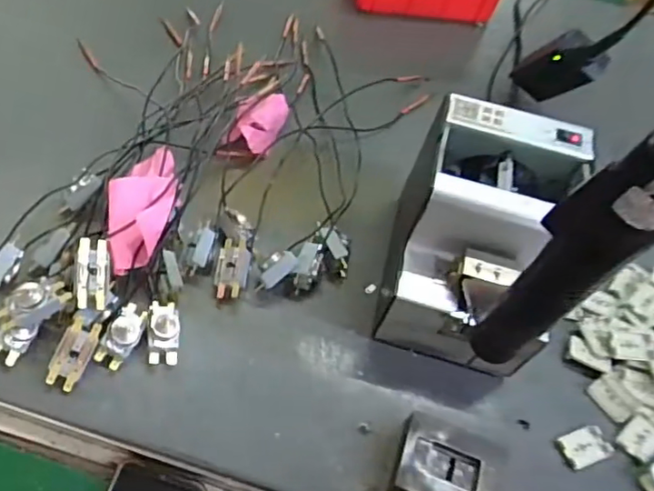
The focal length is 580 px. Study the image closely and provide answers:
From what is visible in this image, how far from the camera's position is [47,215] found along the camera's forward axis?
0.529 meters

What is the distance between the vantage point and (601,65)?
0.637 m

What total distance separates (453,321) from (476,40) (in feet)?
1.592

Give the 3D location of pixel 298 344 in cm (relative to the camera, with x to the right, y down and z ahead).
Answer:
(-2.7, 8.9, 51.9)

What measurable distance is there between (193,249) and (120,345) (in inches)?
4.48

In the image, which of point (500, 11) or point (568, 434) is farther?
point (500, 11)

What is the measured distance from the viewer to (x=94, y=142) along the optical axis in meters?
0.687

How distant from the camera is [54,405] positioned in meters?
0.445

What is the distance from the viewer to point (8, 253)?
48.1cm

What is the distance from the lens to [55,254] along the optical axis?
49.2 centimetres

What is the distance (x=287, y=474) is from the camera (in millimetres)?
452

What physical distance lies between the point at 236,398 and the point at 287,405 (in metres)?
0.043

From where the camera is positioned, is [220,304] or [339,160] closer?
[220,304]

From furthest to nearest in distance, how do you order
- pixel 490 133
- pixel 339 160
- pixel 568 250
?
pixel 339 160, pixel 490 133, pixel 568 250

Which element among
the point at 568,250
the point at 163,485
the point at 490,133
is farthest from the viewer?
the point at 490,133

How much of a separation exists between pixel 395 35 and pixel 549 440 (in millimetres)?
517

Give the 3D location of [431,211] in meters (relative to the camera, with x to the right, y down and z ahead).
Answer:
(0.090, -0.029, 0.531)

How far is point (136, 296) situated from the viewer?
0.505 metres

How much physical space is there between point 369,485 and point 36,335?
0.305m

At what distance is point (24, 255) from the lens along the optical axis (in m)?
0.495

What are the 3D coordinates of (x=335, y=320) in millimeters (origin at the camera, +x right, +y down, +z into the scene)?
(7, 71, 543)

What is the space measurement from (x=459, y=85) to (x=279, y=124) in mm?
272

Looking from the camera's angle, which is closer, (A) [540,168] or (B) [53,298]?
(B) [53,298]
